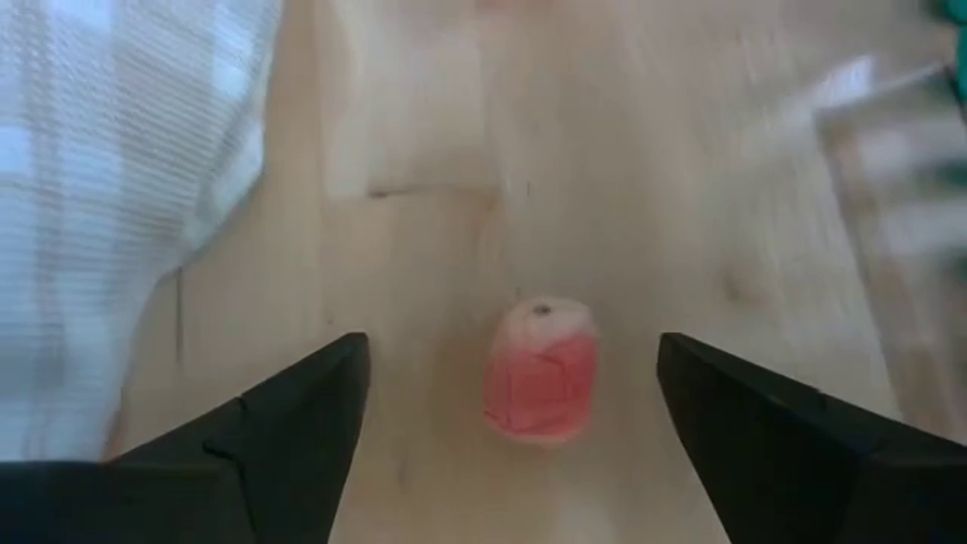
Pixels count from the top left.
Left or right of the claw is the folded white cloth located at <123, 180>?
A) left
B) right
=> A
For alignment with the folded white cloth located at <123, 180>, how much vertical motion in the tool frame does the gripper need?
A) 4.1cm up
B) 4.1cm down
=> A
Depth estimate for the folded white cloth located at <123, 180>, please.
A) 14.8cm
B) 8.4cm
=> B
